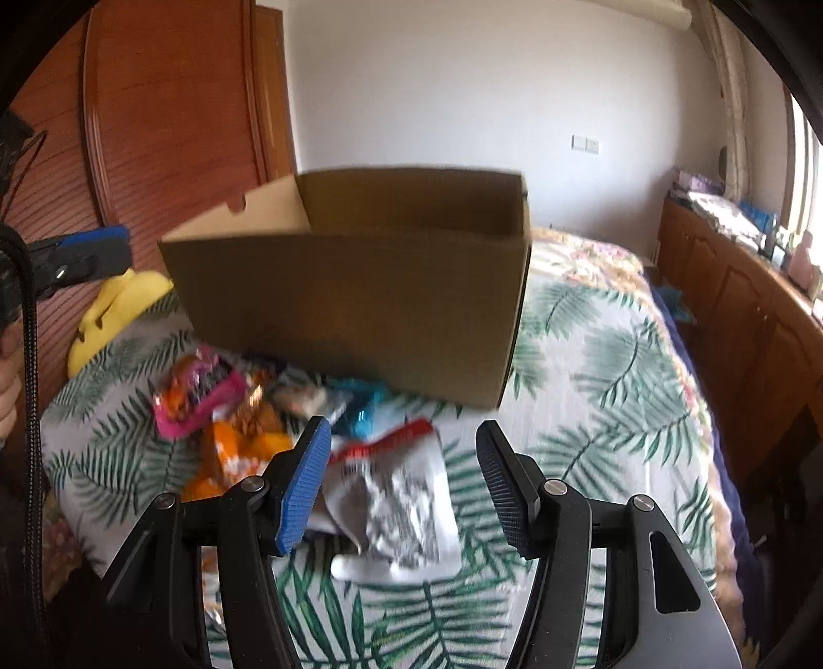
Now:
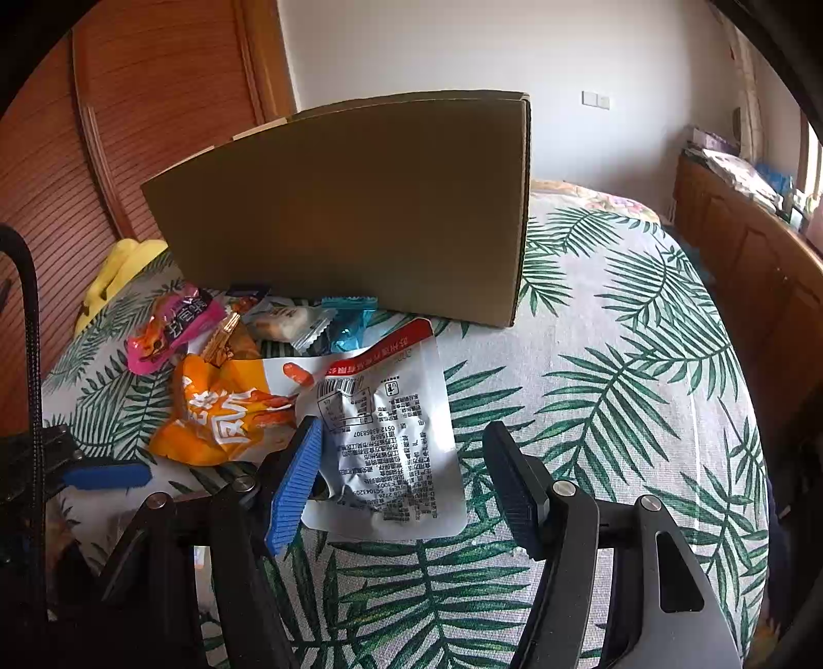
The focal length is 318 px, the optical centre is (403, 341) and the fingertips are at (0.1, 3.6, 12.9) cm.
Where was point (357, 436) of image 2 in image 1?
[381, 509]
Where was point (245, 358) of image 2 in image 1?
[273, 433]
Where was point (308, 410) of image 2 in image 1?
[338, 486]
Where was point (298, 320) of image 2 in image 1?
[317, 400]
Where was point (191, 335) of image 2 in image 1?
[215, 403]
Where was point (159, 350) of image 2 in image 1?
[185, 413]
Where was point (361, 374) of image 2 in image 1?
[377, 459]
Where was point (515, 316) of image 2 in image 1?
[501, 400]
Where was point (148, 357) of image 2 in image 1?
[175, 420]
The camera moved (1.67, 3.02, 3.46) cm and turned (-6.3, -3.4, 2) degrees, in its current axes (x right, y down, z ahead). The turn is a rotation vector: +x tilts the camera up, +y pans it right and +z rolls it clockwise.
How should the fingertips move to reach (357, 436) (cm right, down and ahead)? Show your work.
In image 1: (381, 509)
Lens distortion: noticeable, but triangulation still works here
Corrected for the turn = (381, 509) rotated by (6.3, 3.4, -2) degrees = (406, 467)
Parallax in x = 406 - 357 = 49 px
Pixels from centre = 406 - 403 = 3 px
Depth = (focal length * move right - pixels from centre * move ahead) / parallax = (318 * 1.67 - 3 * 3.46) / 49 = (531.06 - 10.38) / 49 = 520.68 / 49 = 10.6 cm
Right of the camera = (x - centre x) * depth / focal length = (357 - 403) * 10.6 / 318 = -1.5 cm
Down from the camera = (y - centre y) * depth / focal length = (436 - 341) * 10.6 / 318 = 3.2 cm
From the fingertips = (right, down, depth) - fingertips = (-1.5, 3.2, 10.6) - (0.1, 3.6, 12.9) = (-1.6, -0.4, -2.3) cm
Between the fingers? yes
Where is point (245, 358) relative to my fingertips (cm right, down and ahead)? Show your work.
In image 1: (273, 433)
Lens distortion: small
Corrected for the turn = (273, 433) rotated by (6.3, 3.4, -2) degrees = (300, 398)
Parallax in x = 300 - 245 = 55 px
Pixels from centre = 300 - 403 = -103 px
Depth = (focal length * move right - pixels from centre * move ahead) / parallax = (318 * 1.67 - (-103) * 3.46) / 55 = (531.06 - (-356.38)) / 55 = 887.44 / 55 = 16.1 cm
Right of the camera ~ -8.8 cm
Down from the camera ~ 1.0 cm
From the fingertips = (right, down, depth) - fingertips = (-8.8, 1.0, 16.1) - (0.1, 3.6, 12.9) = (-8.9, -2.6, 3.2) cm
Between the fingers? no
